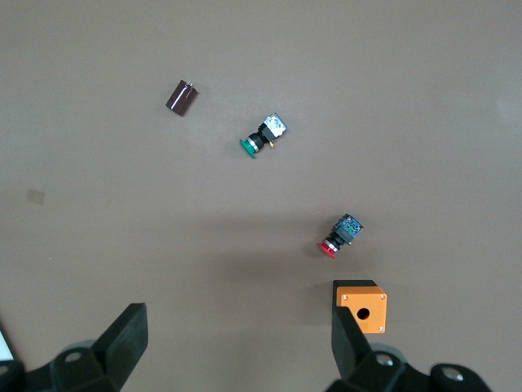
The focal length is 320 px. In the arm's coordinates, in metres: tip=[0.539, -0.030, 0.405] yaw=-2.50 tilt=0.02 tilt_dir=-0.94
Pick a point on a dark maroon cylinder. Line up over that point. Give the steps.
Dark maroon cylinder: pixel (183, 94)
Spot straight below the gripper: (254, 209)
Offset right in the picture ≈ -0.114 m
Offset up in the picture ≈ 0.198 m
Picture right, in the arm's axes = (cos(yaw), sin(yaw)) = (cos(-2.50), sin(-2.50)) = (-0.801, -0.598)
Picture up, in the arm's axes = (-sin(yaw), cos(yaw)) = (0.598, -0.801)
Move = offset right * picture right + offset up * picture up = -0.114 * (-0.801, -0.598) + 0.198 * (0.598, -0.801) = (0.210, -0.090) m
Goal = tip + move = (0.539, -0.030) + (0.210, -0.090) = (0.749, -0.120) m
Distance to move = sqrt(0.210^2 + (-0.090)^2) = 0.228 m
Lined up to begin with (within 0.02 m)? 0.228 >= 0.02, so no
